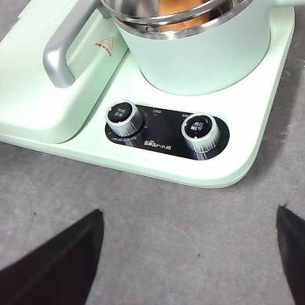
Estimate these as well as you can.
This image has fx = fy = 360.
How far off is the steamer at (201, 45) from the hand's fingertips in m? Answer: 0.223 m.
